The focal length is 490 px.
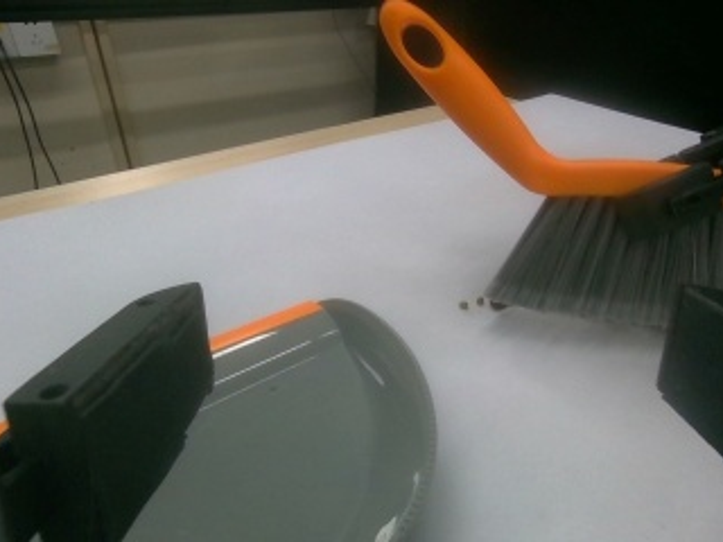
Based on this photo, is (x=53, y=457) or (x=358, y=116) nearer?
(x=53, y=457)

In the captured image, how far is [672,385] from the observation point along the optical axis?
82mm

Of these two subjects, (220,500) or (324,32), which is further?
(324,32)

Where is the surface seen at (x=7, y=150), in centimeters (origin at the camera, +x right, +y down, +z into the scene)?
(-84.9, -29.1, 120.3)

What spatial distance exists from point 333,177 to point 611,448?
0.30m

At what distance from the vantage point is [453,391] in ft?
0.73

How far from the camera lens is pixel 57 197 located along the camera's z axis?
0.43 m

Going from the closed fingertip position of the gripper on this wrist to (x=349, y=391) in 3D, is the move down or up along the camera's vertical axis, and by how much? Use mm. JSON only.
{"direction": "down", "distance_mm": 47}

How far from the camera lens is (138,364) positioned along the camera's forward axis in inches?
2.89

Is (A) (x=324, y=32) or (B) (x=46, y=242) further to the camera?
(A) (x=324, y=32)

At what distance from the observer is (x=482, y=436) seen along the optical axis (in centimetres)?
20.2

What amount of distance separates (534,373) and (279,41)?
57.92 inches

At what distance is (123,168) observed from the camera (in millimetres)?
1373

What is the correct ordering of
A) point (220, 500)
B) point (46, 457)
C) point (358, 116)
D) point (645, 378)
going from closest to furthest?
point (46, 457)
point (220, 500)
point (645, 378)
point (358, 116)

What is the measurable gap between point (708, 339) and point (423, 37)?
0.628ft

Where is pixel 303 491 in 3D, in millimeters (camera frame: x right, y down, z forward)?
(-21, 80, 179)

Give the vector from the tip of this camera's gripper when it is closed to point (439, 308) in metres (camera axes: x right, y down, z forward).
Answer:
(0.028, 0.014, 0.161)

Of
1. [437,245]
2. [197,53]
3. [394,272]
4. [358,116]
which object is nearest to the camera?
[394,272]

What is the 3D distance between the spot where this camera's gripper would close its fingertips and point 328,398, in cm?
11.7

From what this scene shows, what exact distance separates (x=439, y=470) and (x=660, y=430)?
10.1 cm

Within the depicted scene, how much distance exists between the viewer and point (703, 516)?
17.4cm

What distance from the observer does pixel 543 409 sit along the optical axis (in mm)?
214

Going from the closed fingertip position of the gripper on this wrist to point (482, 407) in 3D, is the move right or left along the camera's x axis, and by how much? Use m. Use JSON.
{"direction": "right", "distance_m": 0.038}

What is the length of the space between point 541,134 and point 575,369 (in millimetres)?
361

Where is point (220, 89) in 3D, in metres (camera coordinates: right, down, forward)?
(-0.407, -0.527, 1.430)

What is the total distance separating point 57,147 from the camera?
1261 mm
